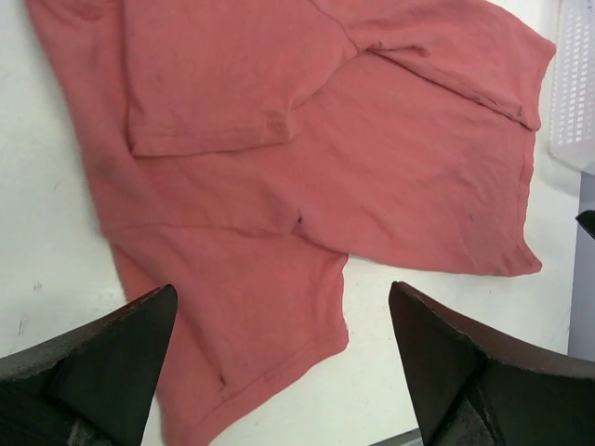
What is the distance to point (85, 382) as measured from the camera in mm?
82

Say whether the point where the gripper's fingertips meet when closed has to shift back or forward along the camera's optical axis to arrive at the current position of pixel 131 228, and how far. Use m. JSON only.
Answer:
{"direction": "forward", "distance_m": 0.085}

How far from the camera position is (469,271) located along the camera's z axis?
1.550ft

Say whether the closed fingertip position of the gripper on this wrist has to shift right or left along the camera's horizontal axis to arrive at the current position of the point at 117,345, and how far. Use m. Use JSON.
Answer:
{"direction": "left", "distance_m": 0.042}

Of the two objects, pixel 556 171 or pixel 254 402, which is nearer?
pixel 254 402

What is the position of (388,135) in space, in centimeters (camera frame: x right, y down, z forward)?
(8.8, -9.5, 37.8)

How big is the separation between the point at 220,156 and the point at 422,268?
10.53 inches

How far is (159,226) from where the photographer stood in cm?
24.5

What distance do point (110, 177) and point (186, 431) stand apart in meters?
0.19

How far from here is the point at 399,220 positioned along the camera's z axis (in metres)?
0.39

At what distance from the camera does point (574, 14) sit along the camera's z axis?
0.59 m

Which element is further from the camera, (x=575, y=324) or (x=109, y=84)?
(x=575, y=324)

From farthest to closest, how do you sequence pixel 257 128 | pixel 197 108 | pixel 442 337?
1. pixel 257 128
2. pixel 197 108
3. pixel 442 337

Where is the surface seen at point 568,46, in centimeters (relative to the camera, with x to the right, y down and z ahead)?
(43.4, -29.3, 58.7)

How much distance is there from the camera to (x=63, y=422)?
0.07m

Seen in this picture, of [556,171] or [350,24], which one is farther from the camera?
[556,171]

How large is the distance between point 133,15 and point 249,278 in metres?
0.20

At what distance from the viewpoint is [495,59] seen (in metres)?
0.49

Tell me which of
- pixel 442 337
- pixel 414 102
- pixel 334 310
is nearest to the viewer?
pixel 442 337

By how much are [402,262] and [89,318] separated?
296mm

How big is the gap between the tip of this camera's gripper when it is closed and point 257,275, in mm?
149

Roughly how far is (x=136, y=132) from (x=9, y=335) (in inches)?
5.52

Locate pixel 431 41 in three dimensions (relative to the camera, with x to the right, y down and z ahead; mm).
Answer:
(148, -212, 413)

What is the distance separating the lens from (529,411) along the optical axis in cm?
6.0

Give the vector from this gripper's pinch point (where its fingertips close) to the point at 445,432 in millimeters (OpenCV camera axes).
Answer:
(45, 29, -55)

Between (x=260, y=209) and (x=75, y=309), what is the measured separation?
0.14 meters

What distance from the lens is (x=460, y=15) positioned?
444 millimetres
